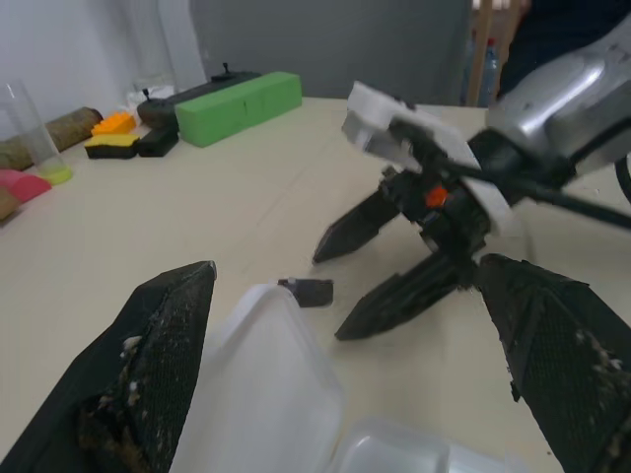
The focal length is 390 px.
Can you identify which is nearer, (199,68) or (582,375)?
(582,375)

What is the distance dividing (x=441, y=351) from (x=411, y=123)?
5.21 inches

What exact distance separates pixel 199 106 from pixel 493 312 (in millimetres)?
505

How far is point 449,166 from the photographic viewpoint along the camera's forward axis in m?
0.174

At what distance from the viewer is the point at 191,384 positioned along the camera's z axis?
0.082 meters

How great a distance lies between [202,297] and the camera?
0.094 meters

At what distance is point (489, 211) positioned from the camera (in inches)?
7.58

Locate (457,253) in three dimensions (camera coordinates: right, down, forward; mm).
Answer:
(72, 8, 196)

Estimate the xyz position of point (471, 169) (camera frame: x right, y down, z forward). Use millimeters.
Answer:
(69, -30, 171)

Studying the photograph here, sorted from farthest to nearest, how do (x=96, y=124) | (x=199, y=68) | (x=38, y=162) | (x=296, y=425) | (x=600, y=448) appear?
(x=199, y=68) > (x=96, y=124) > (x=38, y=162) > (x=296, y=425) > (x=600, y=448)

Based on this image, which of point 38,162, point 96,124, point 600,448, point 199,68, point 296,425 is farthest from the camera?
point 199,68

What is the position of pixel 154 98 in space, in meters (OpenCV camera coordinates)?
(-0.254, -0.222, 0.610)

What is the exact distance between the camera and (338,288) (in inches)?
10.93

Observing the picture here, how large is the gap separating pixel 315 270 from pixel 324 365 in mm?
115

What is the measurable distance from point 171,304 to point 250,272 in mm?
230

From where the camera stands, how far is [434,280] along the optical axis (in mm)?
196

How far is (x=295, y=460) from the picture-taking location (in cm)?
16.8

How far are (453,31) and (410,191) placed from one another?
0.840m

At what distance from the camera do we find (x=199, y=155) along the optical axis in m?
0.514

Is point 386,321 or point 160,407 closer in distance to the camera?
point 160,407

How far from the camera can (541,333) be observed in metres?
0.075

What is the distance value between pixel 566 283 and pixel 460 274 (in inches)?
4.85
